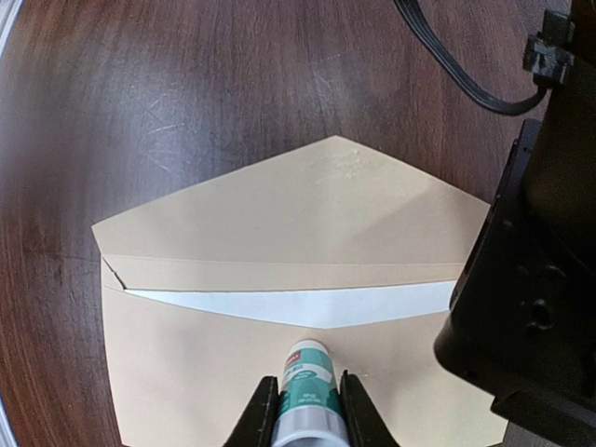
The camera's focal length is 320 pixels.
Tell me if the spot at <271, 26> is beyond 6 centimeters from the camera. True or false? true
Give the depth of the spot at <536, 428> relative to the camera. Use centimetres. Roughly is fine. 4 centimeters
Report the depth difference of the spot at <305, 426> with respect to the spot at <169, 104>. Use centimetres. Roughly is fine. -8 centimeters
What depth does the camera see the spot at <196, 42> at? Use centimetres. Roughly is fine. 14 centimeters
